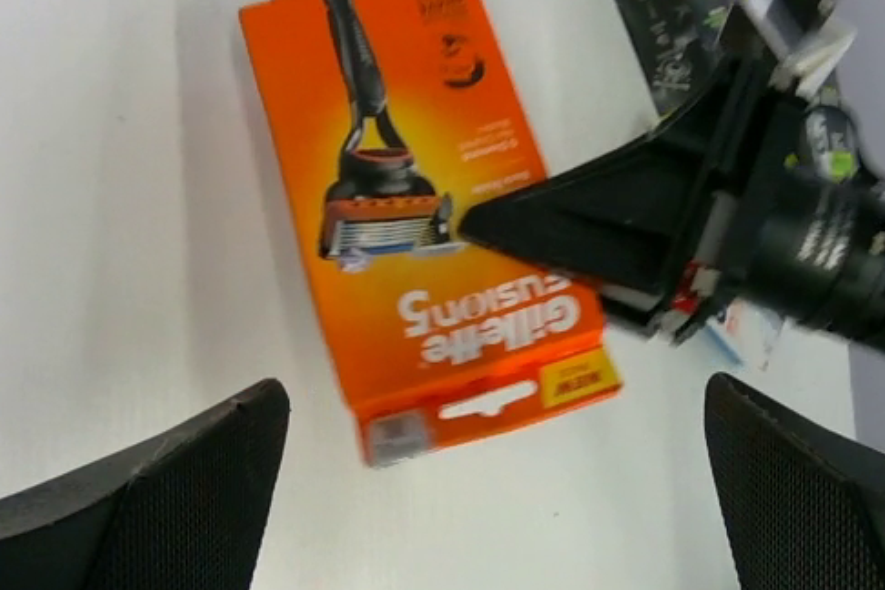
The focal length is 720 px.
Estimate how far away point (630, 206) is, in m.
0.263
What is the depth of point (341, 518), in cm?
34.4
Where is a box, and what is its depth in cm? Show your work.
Location: (459, 345)
Edge pixels: (299, 244), (541, 165)
Apparent size = sqrt((541 - 299)**2 + (244 - 165)**2) = 255 px
True size ~ 9.8 cm
Distance = focal length * true size / apparent size = 720 * 9.8 / 255 = 27.7 cm
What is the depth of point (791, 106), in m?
0.251
